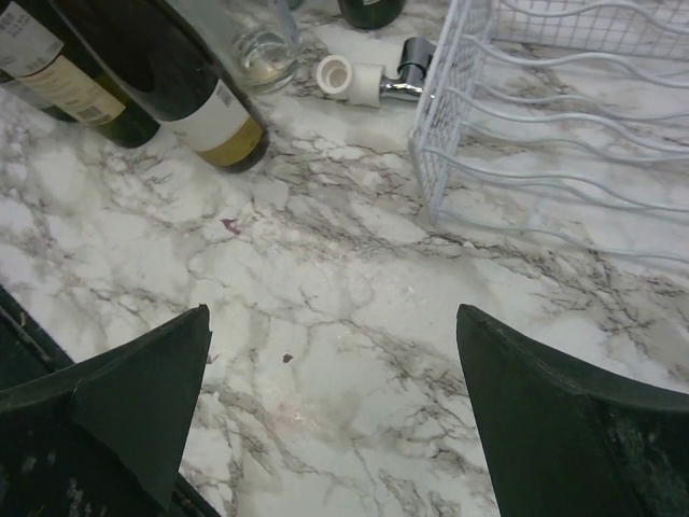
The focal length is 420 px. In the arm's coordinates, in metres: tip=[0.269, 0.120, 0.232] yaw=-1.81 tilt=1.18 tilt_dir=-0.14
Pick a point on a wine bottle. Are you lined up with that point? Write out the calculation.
Wine bottle: at (44, 56)
Going straight down, the gripper lands at: (406, 360)
Offset right in the image ≈ -0.276 m
Offset up in the image ≈ 0.248 m
Image right, in the arm's axes = (cos(yaw), sin(yaw)) = (cos(-1.81), sin(-1.81)) = (-0.237, -0.972)
Image up, in the arm's axes = (-sin(yaw), cos(yaw)) = (0.972, -0.237)
Move = offset right × image right + offset up × image up = -0.276 × (-0.237, -0.972) + 0.248 × (0.972, -0.237) = (0.306, 0.209) m
New position = tip + move = (0.269, 0.120) + (0.306, 0.209) = (0.575, 0.329) m
Distance to move = √(0.306² + 0.209²) = 0.371 m
Lined up (within 0.02 m)? 0.371 ≥ 0.02, so no
